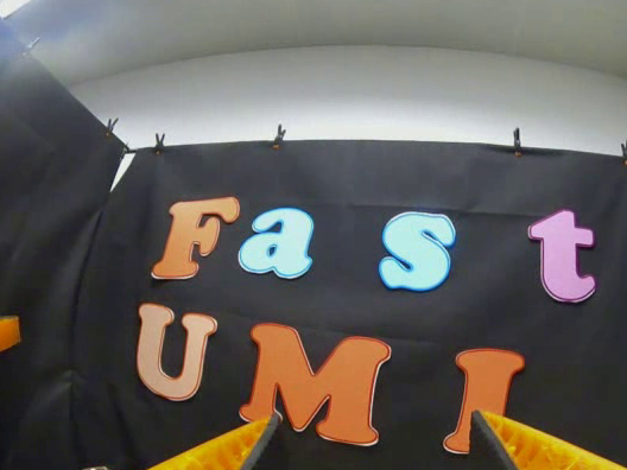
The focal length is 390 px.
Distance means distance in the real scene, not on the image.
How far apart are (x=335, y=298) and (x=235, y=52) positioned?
247.4 cm

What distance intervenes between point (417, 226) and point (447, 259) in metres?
0.115

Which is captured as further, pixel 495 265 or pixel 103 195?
pixel 103 195

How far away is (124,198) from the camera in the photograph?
115.2 cm

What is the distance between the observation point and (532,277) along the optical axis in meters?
0.767

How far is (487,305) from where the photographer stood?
76.5 centimetres

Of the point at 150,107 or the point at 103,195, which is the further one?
the point at 150,107

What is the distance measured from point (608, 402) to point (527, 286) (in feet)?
1.191

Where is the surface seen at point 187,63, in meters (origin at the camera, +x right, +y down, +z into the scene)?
(-0.955, -1.437, 2.524)

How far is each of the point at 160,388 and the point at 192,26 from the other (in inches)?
98.51

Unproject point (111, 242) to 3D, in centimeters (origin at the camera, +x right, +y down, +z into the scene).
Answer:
(-60.9, 0.8, 106.3)

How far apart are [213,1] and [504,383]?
2.677m

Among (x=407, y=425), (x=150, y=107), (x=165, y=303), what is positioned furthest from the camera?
(x=150, y=107)

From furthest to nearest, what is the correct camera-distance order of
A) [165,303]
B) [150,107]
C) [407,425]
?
1. [150,107]
2. [165,303]
3. [407,425]

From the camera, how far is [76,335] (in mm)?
907

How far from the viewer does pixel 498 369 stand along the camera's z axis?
0.698 metres

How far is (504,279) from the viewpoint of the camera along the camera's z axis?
30.69 inches

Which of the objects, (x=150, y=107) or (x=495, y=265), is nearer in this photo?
(x=495, y=265)

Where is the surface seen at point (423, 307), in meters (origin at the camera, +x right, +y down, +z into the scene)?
(0.236, 0.175, 0.805)

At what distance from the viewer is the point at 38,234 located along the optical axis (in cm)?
97.9

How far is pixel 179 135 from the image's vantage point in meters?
2.276

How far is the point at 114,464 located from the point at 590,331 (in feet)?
4.059

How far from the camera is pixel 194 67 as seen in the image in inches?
98.82
